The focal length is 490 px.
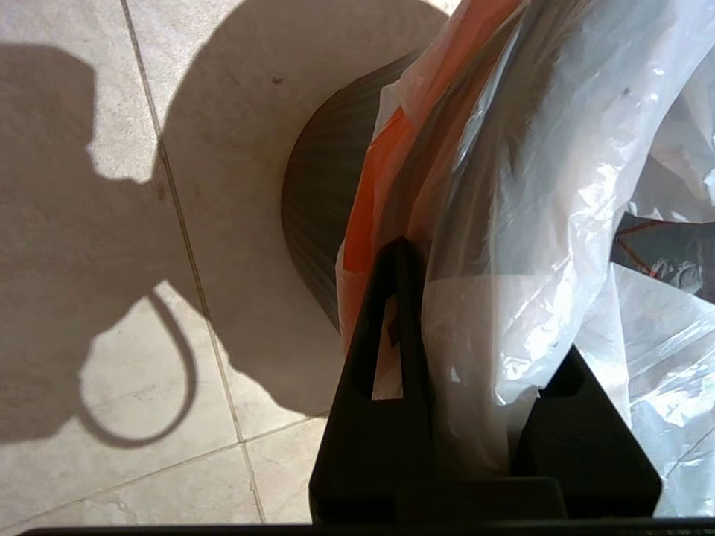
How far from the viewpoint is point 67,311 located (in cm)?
30.9

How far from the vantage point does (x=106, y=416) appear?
333 mm

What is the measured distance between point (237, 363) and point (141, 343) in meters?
0.06

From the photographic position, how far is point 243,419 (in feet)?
1.21

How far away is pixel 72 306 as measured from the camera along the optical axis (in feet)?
1.01

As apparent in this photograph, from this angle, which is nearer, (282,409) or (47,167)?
(47,167)

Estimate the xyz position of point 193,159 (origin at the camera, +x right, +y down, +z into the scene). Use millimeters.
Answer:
(-101, -68, 312)

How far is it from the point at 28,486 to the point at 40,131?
223 millimetres

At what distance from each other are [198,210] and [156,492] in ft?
0.68

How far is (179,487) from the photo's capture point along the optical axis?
36.5 centimetres

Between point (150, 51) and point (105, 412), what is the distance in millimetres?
229

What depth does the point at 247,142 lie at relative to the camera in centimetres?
32.1

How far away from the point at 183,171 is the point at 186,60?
0.213 feet

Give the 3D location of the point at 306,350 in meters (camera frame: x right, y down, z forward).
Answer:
(-0.038, 0.063, 0.374)

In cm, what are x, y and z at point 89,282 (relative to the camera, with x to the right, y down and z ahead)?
(-16.2, 0.9, 30.9)

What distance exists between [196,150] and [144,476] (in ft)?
0.76

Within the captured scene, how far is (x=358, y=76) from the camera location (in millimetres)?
336

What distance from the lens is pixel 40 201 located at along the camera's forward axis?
289 mm

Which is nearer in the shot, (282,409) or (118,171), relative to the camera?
(118,171)

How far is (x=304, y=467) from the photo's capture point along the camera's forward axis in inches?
15.76
